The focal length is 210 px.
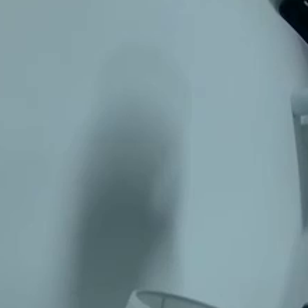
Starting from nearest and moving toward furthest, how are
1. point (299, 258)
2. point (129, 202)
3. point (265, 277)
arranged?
point (129, 202) → point (265, 277) → point (299, 258)

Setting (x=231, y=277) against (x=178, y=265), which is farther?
(x=231, y=277)

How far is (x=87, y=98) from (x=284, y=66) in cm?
96.4

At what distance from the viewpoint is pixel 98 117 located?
0.339 m

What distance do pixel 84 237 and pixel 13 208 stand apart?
0.359ft

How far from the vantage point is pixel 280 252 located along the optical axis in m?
0.733

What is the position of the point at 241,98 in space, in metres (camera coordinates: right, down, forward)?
(0.247, -0.170, 0.613)

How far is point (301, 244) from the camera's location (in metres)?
0.907

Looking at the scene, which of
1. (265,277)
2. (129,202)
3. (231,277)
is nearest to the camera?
(129,202)

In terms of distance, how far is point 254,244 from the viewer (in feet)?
1.928

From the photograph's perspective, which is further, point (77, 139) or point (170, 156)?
point (170, 156)

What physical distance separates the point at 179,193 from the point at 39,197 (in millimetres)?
258

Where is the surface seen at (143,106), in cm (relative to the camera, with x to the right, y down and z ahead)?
(-1.9, -8.4, 39.4)

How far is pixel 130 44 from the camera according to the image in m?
0.398

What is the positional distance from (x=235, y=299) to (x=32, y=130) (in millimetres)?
665

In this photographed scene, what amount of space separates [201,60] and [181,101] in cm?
14.1

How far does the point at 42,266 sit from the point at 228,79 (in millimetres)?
608

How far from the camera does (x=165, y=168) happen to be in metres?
0.404

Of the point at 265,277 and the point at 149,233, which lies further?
the point at 265,277

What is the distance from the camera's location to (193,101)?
47.9 cm

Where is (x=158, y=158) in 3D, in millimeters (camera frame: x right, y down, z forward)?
(9, 9, 398)

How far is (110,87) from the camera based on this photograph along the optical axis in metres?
0.359

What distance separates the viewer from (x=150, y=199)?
373 mm
